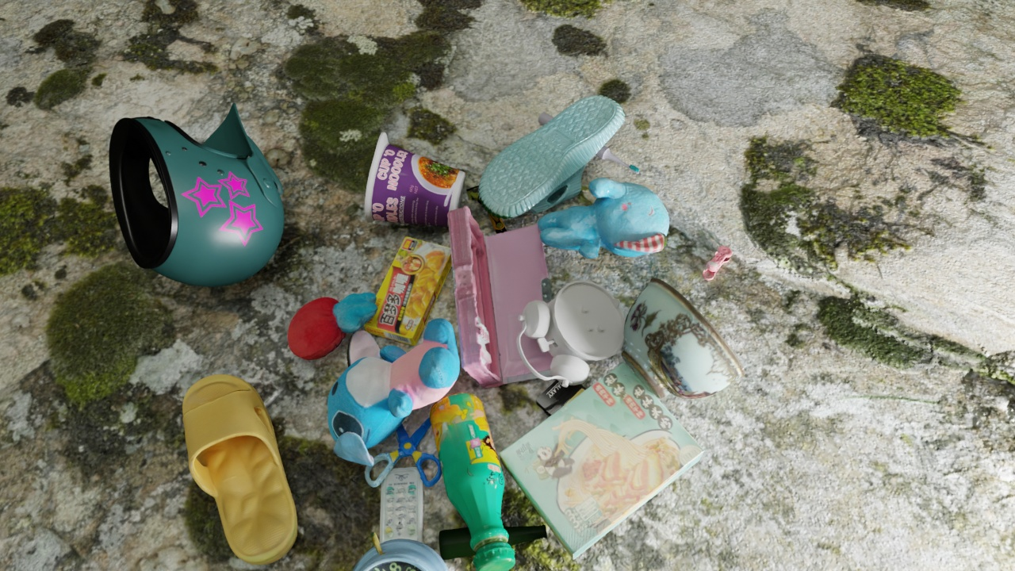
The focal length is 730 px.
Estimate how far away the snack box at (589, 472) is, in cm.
85.4
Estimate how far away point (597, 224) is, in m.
0.945
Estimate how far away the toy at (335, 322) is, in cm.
96.9
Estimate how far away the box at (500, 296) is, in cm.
95.5
